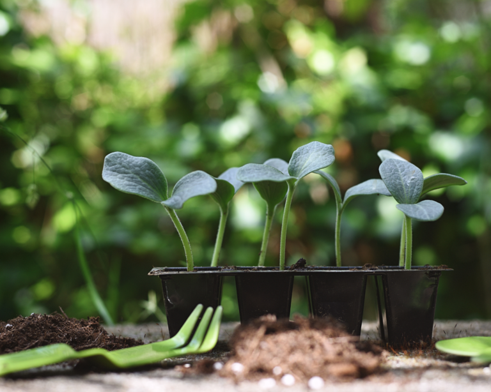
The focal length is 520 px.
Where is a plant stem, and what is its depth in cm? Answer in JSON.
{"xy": [89, 276], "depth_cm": 44.7}
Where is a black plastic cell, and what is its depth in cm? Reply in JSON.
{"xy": [406, 305], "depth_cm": 34.9}
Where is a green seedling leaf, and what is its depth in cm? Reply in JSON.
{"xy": [135, 176], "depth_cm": 34.3}
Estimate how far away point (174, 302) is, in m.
0.353
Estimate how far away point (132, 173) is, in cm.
34.4
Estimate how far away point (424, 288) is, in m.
0.350
